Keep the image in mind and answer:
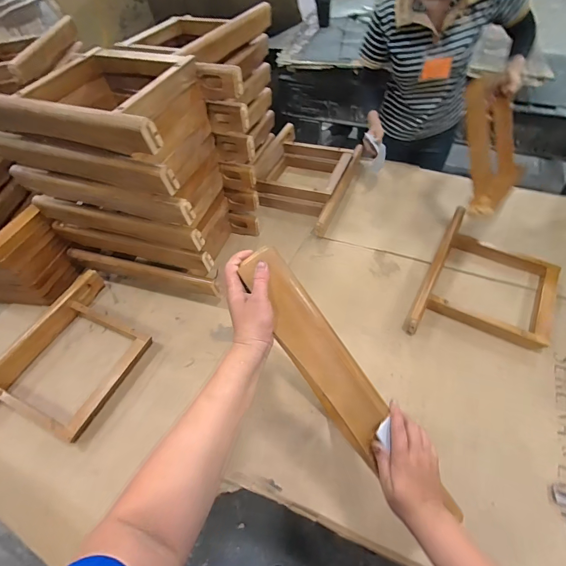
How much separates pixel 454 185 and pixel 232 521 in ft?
4.755

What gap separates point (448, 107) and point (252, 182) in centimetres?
78.1

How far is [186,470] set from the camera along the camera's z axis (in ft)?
1.194

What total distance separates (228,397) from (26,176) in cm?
79.0

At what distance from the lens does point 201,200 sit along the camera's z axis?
0.954 meters

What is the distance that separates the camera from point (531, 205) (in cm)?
114.0

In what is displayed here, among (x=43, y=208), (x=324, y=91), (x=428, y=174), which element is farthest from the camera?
(x=324, y=91)

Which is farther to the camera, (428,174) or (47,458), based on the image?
(428,174)

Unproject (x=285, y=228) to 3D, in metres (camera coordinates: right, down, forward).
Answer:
(0.009, -0.190, 1.169)

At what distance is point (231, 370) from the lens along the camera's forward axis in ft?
1.316

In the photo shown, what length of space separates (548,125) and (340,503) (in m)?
1.885

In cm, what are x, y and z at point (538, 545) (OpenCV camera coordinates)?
(47.3, 48.6, 60.5)

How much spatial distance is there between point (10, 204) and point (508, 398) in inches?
68.88

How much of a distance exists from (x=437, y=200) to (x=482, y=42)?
1.029 meters

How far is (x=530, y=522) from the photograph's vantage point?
62.6 centimetres

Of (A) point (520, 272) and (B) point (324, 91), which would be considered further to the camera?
(B) point (324, 91)

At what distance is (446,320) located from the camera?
0.883m

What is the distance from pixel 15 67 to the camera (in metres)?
1.125

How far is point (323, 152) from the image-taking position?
4.480ft

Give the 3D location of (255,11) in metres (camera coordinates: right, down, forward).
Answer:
(-0.084, -0.845, 1.058)

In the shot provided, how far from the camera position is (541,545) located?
1.982 feet

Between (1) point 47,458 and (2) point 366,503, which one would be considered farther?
(1) point 47,458

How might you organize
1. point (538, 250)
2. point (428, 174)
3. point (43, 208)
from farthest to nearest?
point (428, 174), point (538, 250), point (43, 208)
